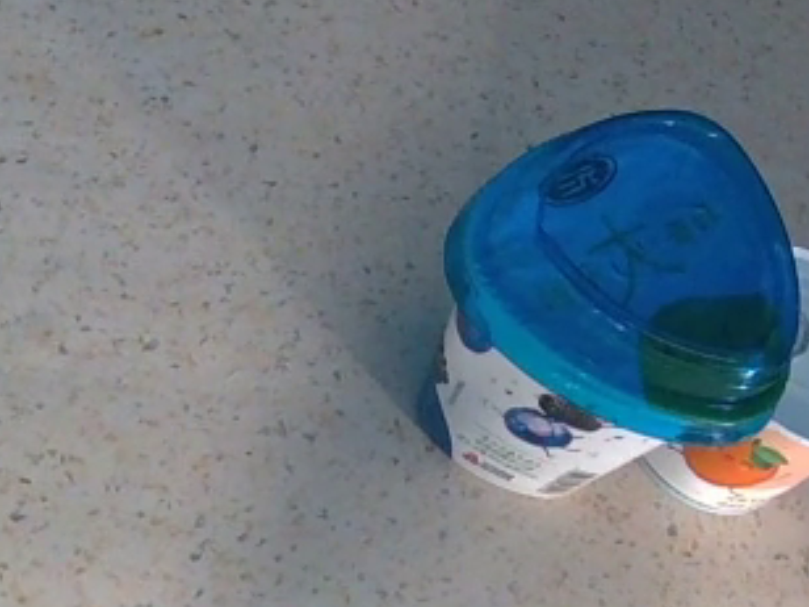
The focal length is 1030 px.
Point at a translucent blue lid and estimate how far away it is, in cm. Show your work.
Position in the image: (623, 271)
Endpoints: (526, 154), (773, 401)
Size in the image = √((773 − 526)² + (401 − 154)²) = 349 px
True size ≈ 9.2 cm
Distance from the camera = focal length × true size / size in the image = 1030 × 9.2 / 349 = 27.2 cm
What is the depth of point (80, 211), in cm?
34.7
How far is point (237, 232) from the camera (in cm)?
36.1
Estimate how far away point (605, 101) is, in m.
0.442
